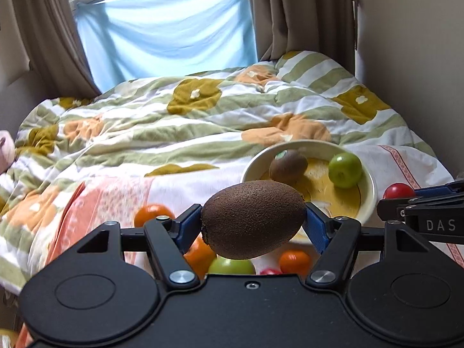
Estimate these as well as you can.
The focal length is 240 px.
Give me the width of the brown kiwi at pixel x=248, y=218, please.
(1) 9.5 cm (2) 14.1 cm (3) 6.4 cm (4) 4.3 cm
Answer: 4
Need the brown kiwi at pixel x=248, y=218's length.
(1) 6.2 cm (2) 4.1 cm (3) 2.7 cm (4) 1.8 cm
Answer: 1
